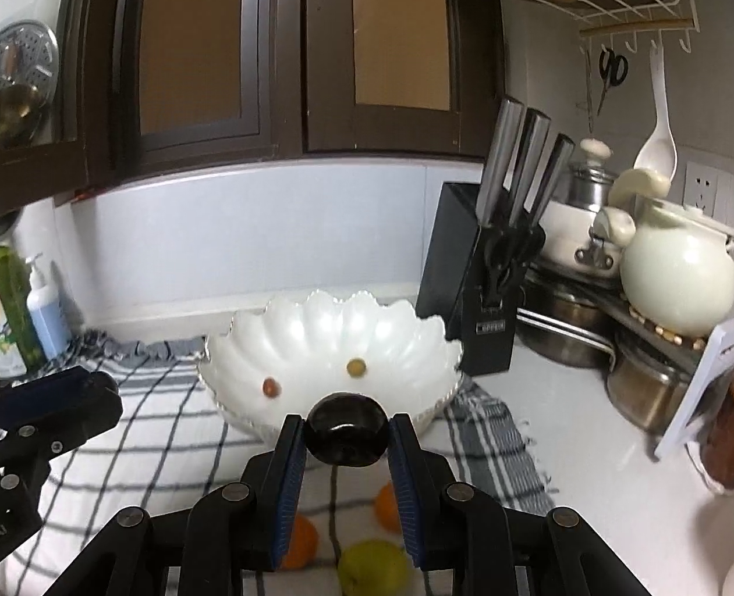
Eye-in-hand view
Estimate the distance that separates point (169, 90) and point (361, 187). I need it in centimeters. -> ~41.1 centimeters
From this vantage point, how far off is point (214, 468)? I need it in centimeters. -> I'd estimate 29.1 centimeters.
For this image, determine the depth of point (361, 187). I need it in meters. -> The camera is 0.506 meters from point (361, 187).
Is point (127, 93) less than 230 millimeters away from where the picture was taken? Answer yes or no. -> No
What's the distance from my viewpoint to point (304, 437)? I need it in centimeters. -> It's roughly 11.0 centimeters from the lens.
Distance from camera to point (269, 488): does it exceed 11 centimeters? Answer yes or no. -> No
